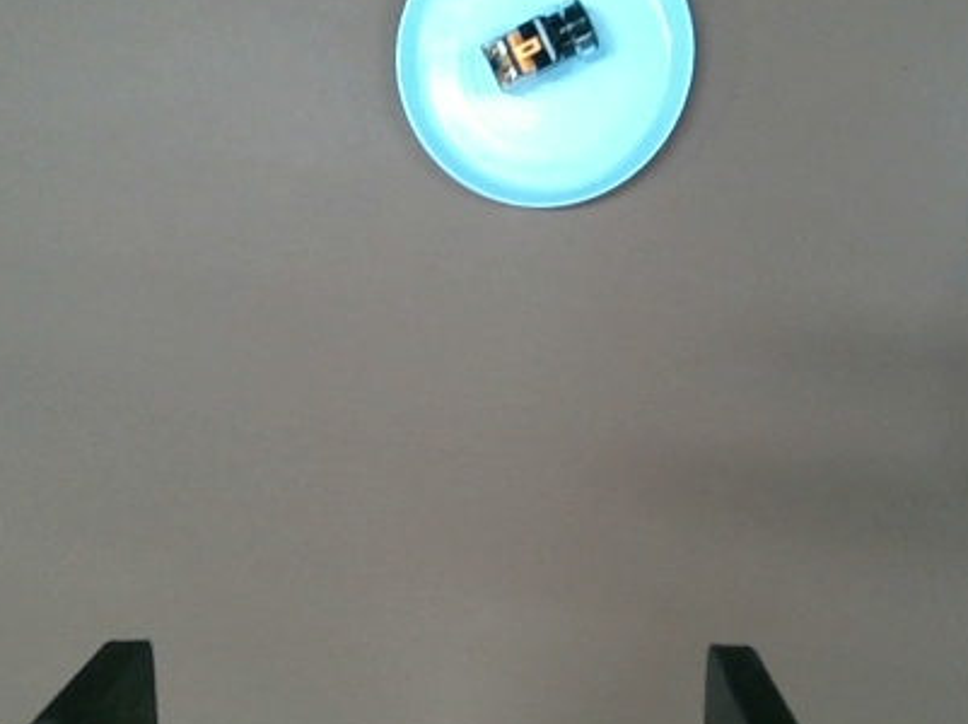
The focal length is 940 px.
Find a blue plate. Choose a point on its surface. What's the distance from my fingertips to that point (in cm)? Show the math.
Where the fingertips would meet: pixel (431, 696), depth ≈ 16.4 cm
Blue plate: pixel (556, 141), depth ≈ 59.8 cm
Forward = object depth - fingertip depth = 59.8 - 16.4 = 43.4 cm
Right of the fingertips ≈ 5.2 cm
Down from the fingertips ≈ -19.1 cm
Straight-line distance = sqrt(forward^2 + right^2 + down^2) = sqrt(43.4^2 + 5.2^2 + (-19.1)^2) = 47.7 cm
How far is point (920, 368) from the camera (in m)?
0.596
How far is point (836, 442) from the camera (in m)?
0.610
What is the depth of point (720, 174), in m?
0.594
